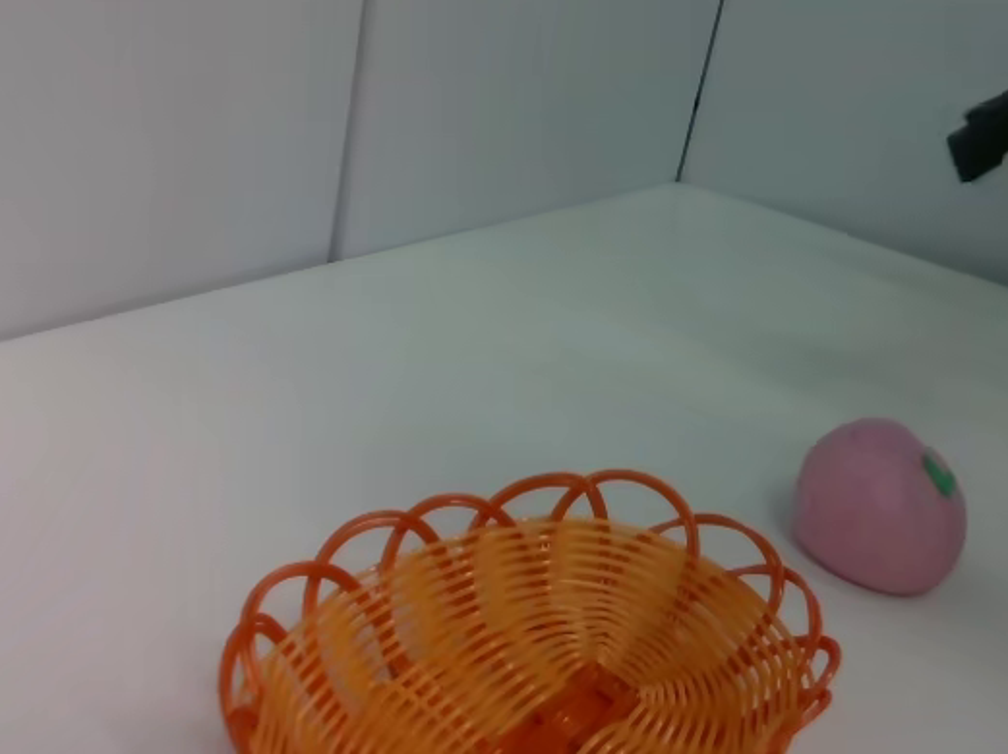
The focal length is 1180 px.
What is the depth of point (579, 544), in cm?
36.2
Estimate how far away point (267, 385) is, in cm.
48.2
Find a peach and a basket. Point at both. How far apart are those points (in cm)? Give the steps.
Peach: pixel (881, 505), depth ≈ 41.2 cm
Basket: pixel (531, 640), depth ≈ 33.8 cm
Difference across the image ≈ 12.1 cm
Depth difference = 41.2 − 33.8 = 7.4 cm
Straight-line distance = √(difference across the image² + depth difference²) = √(12.1² + 7.4²) = 14.2 cm
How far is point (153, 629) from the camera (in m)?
0.332
